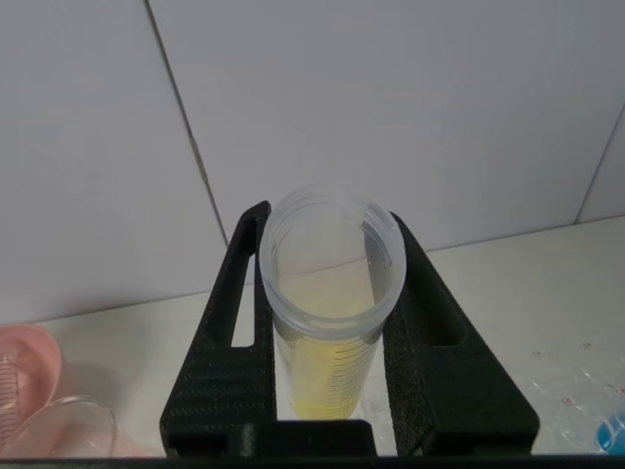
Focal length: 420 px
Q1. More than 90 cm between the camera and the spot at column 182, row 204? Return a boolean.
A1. false

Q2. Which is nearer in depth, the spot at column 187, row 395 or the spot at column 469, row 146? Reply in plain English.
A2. The spot at column 187, row 395 is closest.

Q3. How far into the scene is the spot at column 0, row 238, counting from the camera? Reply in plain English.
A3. Looks like 39.6 cm.

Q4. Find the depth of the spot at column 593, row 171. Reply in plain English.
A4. Roughly 45.5 cm from the viewpoint.

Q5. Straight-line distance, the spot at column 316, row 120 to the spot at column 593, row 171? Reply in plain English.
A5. I'd say 30.6 cm.

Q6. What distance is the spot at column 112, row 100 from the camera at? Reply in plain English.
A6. It's 32.6 cm away.

